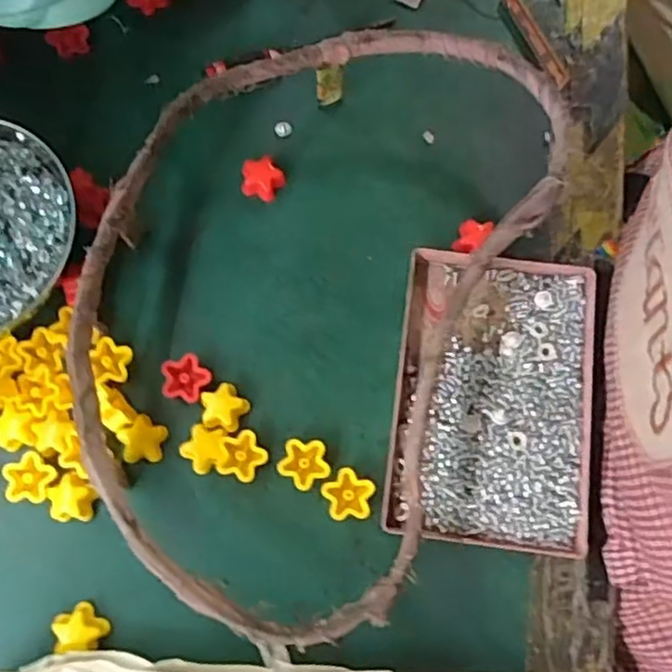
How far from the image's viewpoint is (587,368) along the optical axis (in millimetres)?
377

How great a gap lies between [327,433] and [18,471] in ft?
0.548

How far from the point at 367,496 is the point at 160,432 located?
119mm

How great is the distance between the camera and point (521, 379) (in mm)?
378

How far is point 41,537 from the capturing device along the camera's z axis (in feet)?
1.204

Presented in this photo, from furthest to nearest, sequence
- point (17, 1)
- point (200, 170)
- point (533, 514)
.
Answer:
point (200, 170) → point (533, 514) → point (17, 1)

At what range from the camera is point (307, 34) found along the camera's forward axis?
451 millimetres

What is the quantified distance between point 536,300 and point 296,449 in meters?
0.162

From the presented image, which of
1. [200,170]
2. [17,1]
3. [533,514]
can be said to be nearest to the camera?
[17,1]

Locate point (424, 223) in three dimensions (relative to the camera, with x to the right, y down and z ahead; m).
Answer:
(0.054, -0.069, 0.409)

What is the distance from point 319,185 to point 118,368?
16.4 centimetres

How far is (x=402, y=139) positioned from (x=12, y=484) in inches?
11.94

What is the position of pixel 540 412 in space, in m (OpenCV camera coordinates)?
(0.112, 0.042, 0.369)

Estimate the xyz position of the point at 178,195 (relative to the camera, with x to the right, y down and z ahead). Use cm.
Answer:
(-9.6, -8.6, 41.1)

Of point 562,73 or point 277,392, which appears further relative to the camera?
point 562,73

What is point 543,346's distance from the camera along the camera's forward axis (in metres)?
0.380

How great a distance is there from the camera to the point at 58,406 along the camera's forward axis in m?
0.368

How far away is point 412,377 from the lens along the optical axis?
381mm

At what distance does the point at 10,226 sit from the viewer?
0.364 m

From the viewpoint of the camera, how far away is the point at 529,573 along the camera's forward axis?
0.358 metres

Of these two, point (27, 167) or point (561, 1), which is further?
point (561, 1)

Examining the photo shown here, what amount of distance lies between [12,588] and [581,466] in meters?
0.312
